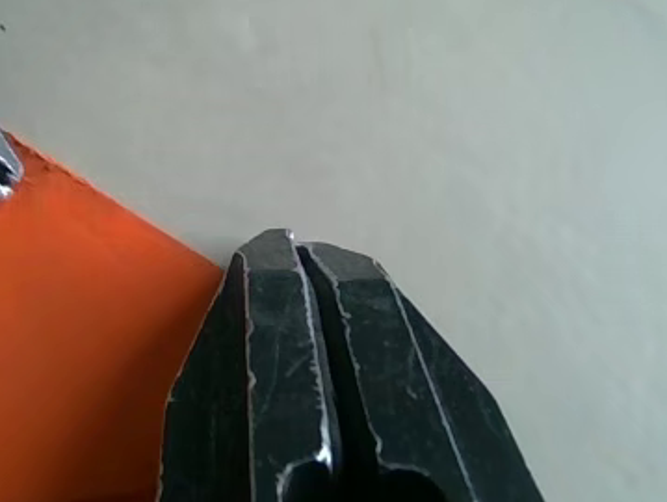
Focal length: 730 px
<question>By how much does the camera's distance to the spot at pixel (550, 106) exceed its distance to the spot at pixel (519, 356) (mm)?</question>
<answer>23 millimetres</answer>
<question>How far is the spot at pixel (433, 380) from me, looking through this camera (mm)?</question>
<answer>70 millimetres</answer>
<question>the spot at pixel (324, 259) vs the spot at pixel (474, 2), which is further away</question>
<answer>the spot at pixel (474, 2)</answer>
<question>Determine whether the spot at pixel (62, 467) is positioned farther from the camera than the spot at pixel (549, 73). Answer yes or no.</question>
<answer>no</answer>
